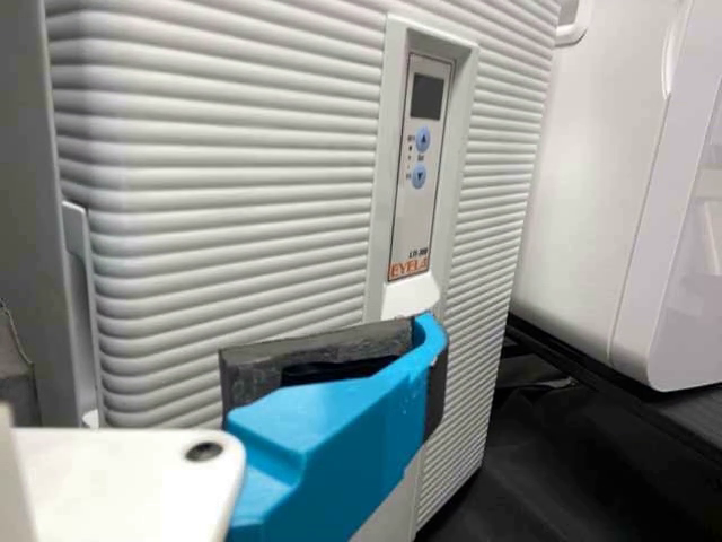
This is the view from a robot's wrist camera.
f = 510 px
**What's the additional depth of the spot at (x=477, y=200) compared with the spot at (x=130, y=264)?
[A] 28.4 inches [B] 13.2 inches [C] 6.1 inches**
[C]

**Is the spot at (x=601, y=115) nearer than 8 inches to the camera or not?
[A] No [B] Yes**
[A]

**How far off is the spot at (x=21, y=84) from the spot at (x=130, y=264)?
[A] 7.0 inches [B] 2.9 inches [C] 4.5 inches**
[B]

**how much farther is the spot at (x=524, y=504) compared to the spot at (x=261, y=208)
[A] 5.4 inches [B] 9.4 inches [C] 28.2 inches [D] 16.3 inches**
[B]

**Depth of the spot at (x=718, y=162) from the viewer?
[A] 12.3 inches [B] 18.8 inches**
[A]

**the camera and the spot at (x=21, y=84) less than 12 inches apart?
[A] Yes [B] No**
[A]

**What's the straight distance from the spot at (x=718, y=162) over to the spot at (x=524, y=504)?
[A] 3.6 inches [B] 6.6 inches [C] 12.1 inches**
[C]

